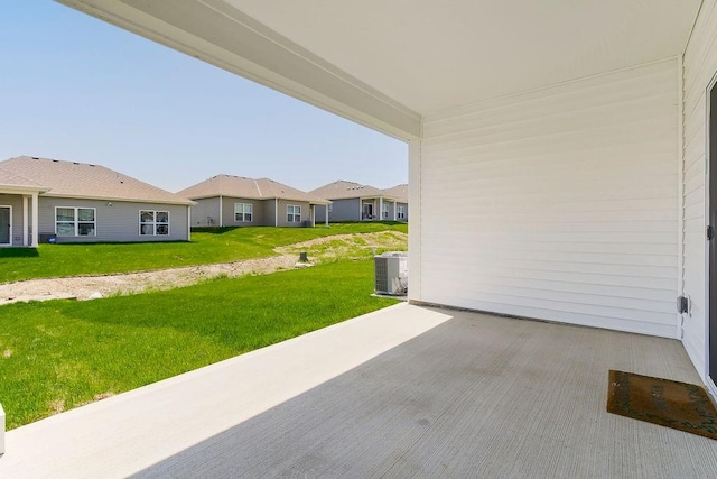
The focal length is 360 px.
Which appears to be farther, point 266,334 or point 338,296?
point 338,296

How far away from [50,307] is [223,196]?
15.2 m

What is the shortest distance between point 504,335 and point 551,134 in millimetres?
2441

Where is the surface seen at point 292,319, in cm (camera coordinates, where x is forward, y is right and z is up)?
(470, -85, -103)

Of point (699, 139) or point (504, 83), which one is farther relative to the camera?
point (504, 83)

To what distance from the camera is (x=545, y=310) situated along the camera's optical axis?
441 centimetres

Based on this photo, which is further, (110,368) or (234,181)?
(234,181)

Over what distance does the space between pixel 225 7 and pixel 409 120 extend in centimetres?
302

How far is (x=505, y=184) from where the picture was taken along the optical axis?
15.3ft

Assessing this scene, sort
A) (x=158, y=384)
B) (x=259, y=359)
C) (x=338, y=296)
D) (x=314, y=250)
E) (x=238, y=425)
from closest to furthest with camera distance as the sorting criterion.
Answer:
(x=238, y=425)
(x=158, y=384)
(x=259, y=359)
(x=338, y=296)
(x=314, y=250)

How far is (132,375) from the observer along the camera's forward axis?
286 centimetres

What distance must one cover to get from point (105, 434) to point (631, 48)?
5.04m

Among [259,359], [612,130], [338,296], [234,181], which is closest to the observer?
[259,359]

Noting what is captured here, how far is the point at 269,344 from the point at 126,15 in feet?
9.44

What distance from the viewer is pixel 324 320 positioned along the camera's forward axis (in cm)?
464

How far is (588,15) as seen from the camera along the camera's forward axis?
2.83 m

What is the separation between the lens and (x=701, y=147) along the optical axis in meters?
2.71

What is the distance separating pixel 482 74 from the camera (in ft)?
13.1

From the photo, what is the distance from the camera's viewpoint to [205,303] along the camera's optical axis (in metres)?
5.93

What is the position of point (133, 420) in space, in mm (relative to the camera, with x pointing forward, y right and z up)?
(2109, -1308, -1050)

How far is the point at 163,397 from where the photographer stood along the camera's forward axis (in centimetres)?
241

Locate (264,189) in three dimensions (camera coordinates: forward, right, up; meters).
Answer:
(22.73, -5.87, 3.16)

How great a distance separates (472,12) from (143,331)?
4.64 m
